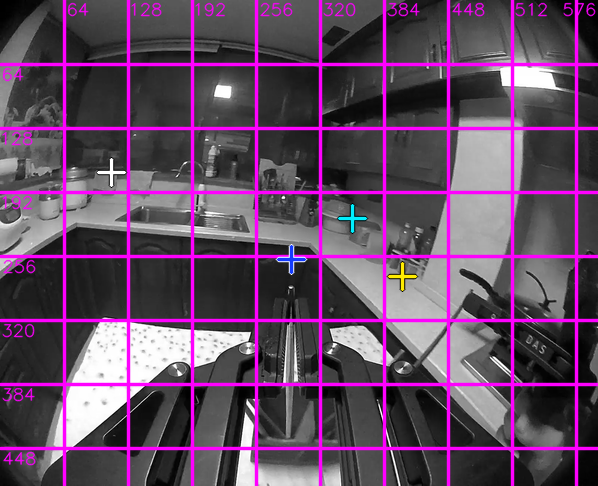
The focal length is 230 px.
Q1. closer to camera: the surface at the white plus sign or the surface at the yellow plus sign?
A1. The surface at the yellow plus sign

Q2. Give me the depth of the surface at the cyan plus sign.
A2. About 1.64 metres

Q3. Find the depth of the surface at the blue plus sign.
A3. About 1.33 metres

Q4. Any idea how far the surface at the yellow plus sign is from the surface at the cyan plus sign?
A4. About 0.71 metres

